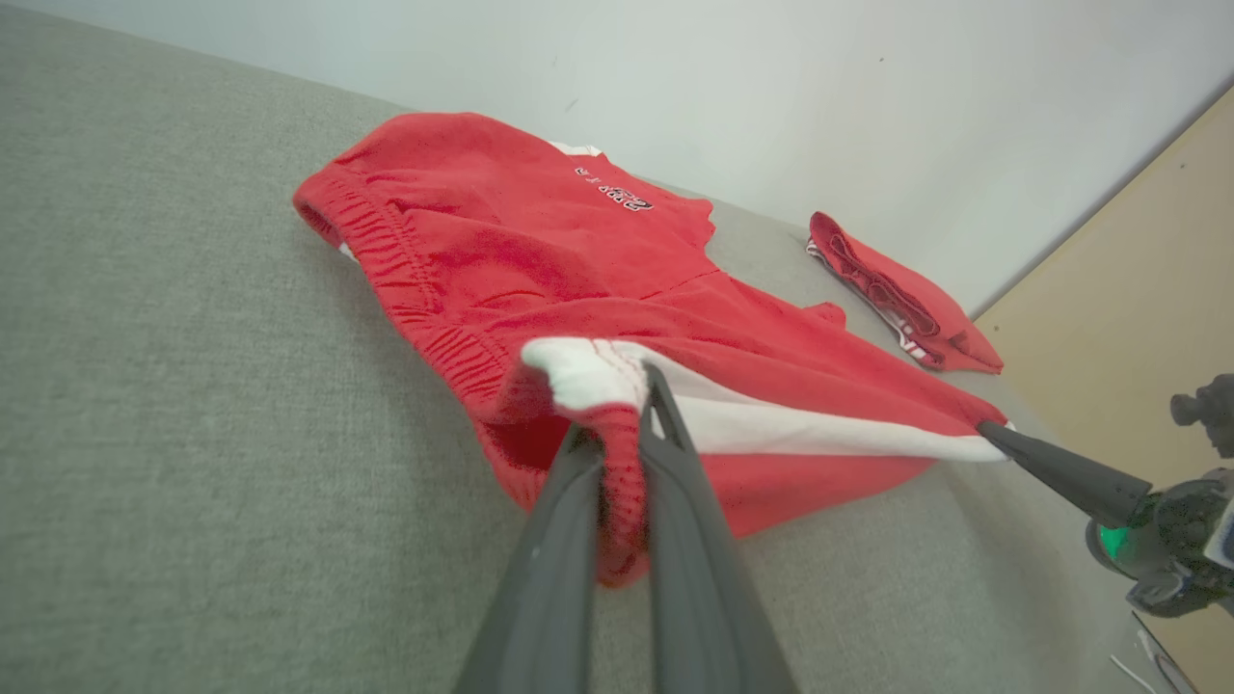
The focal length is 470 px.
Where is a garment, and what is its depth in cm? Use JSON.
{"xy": [945, 340], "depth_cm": 40.2}
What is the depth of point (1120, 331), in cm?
87.3
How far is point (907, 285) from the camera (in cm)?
42.6
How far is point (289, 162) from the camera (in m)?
0.214
